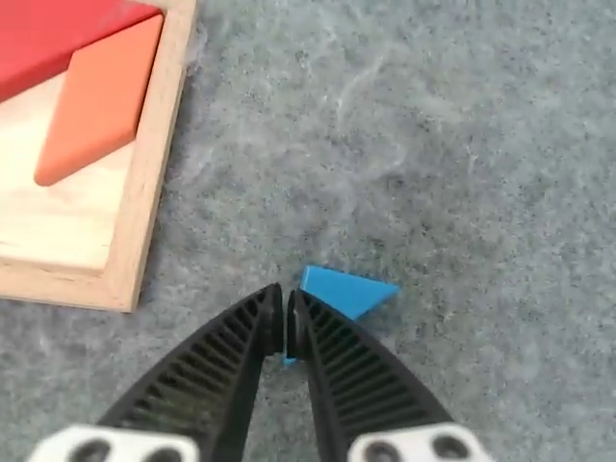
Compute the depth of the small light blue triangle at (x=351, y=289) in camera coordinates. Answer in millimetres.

151

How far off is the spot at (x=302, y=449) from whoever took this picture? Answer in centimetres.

14.3

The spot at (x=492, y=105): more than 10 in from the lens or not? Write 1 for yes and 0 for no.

0

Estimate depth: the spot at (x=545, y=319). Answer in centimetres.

17.6

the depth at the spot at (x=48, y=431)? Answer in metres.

0.130

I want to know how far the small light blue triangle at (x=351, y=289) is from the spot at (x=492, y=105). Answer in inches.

4.4

